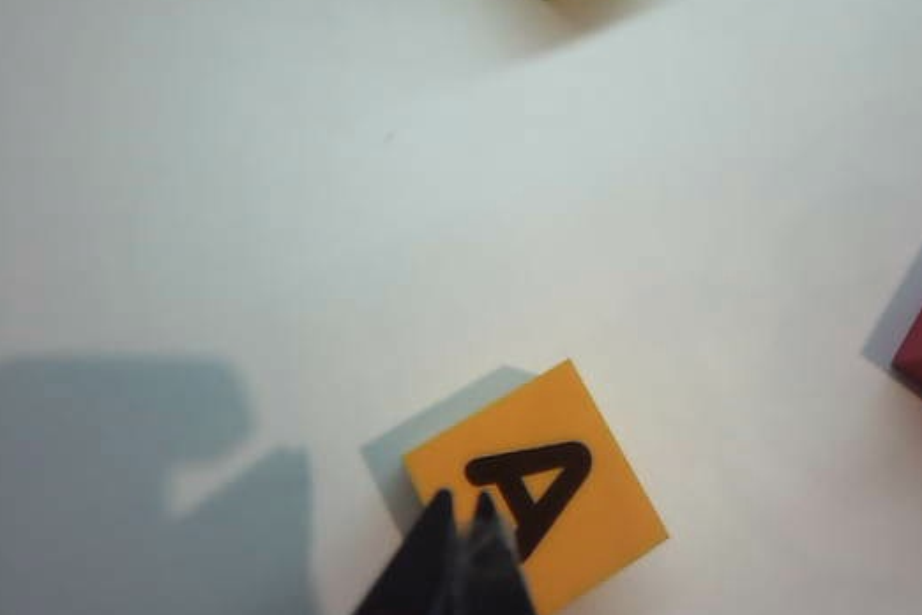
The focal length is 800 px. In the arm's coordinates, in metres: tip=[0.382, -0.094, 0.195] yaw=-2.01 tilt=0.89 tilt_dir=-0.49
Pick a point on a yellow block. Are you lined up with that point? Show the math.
Yellow block: pixel (537, 447)
Going straight down, the gripper lands at: (469, 526)
Error right in the image ≈ 0.017 m
Error up in the image ≈ 0.018 m
Image right, in the arm's axes = (cos(yaw), sin(yaw)) = (cos(-2.01), sin(-2.01)) = (-0.425, -0.905)
Image up, in the arm's axes = (-sin(yaw), cos(yaw)) = (0.905, -0.425)
Move = error right × image right + error up × image up = 0.017 × (-0.425, -0.905) + 0.018 × (0.905, -0.425) = (0.009, -0.023) m
Goal = tip + move = (0.382, -0.094) + (0.009, -0.023) = (0.391, -0.117) m
Length of the move = √(0.009² + (-0.023)²) = 0.025 m
Lined up (within 0.02 m)? 0.025 ≥ 0.02, so no
